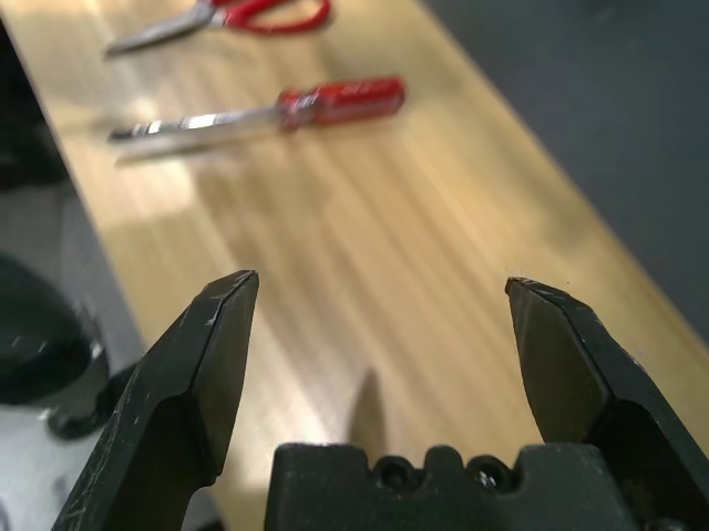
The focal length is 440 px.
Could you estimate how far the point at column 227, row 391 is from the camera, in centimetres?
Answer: 9.9 centimetres
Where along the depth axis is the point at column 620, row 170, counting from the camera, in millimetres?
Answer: 274 millimetres
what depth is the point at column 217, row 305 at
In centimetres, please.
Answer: 10.2 centimetres
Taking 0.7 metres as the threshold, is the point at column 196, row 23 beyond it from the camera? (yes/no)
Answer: no
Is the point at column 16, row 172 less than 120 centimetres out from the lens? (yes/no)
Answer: yes
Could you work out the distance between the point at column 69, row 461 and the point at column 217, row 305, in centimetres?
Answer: 72.7 centimetres
